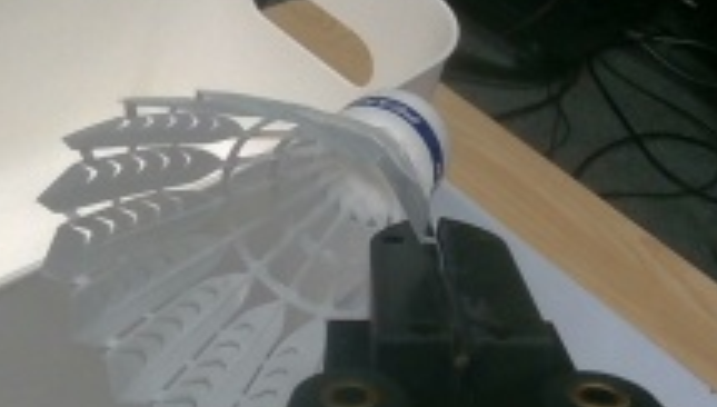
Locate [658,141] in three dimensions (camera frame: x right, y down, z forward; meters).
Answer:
(0.669, -0.136, 1.620)

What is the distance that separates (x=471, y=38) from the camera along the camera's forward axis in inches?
66.27

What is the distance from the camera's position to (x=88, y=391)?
0.712 feet

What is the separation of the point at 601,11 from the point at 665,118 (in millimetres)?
288

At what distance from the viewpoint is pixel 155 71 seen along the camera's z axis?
1.293 ft

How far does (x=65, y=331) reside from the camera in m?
0.186

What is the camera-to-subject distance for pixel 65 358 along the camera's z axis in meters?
0.194

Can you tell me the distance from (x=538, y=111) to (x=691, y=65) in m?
0.542

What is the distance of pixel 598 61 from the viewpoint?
1.816m

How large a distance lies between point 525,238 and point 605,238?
0.055 meters

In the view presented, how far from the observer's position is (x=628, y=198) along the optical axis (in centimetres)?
147.2

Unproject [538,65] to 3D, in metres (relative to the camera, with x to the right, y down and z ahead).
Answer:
(0.416, -0.318, 1.693)

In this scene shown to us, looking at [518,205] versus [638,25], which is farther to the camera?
[638,25]

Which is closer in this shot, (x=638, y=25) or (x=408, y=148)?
(x=408, y=148)

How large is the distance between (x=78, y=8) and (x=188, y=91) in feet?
0.234

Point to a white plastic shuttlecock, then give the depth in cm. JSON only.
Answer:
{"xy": [221, 228], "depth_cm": 15.7}

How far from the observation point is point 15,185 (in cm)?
36.0

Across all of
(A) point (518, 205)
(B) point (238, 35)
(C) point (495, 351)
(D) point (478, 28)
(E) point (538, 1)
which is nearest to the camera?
(C) point (495, 351)
